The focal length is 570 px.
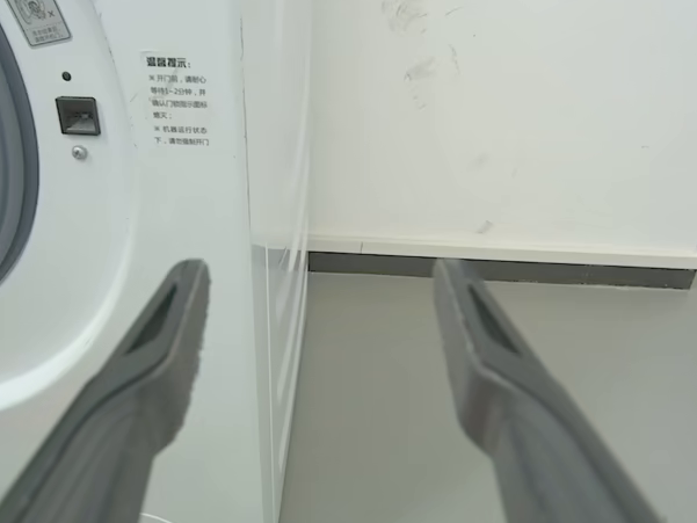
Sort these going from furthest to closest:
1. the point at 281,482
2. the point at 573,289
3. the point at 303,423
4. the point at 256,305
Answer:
the point at 573,289, the point at 303,423, the point at 281,482, the point at 256,305

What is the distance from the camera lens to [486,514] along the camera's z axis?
66.0 cm

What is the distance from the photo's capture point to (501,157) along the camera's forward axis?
3.110 ft

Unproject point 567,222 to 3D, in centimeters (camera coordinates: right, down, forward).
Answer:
(37.4, -6.9, 100.4)

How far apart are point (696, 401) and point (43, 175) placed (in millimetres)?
859

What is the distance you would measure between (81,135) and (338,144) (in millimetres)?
651

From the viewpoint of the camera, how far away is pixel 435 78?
888 millimetres

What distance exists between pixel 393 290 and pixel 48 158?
75.3 cm

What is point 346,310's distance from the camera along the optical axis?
97.7 centimetres

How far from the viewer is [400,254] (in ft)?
3.431

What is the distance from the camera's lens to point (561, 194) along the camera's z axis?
0.977 m

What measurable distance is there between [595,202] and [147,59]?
0.867 metres

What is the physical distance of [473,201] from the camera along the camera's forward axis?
0.991 m

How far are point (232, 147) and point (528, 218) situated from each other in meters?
0.787

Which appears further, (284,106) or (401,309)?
(401,309)

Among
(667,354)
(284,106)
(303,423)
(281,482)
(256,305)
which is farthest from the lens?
(667,354)

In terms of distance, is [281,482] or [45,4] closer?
[45,4]

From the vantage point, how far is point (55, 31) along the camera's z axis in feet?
0.965

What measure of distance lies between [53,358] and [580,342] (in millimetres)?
776

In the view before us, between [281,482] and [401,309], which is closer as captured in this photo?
[281,482]

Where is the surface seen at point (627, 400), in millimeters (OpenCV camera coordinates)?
(386, 192, 820)

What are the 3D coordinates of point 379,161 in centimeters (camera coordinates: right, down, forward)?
(5.1, -16.9, 96.2)

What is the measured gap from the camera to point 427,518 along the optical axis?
65.2 centimetres
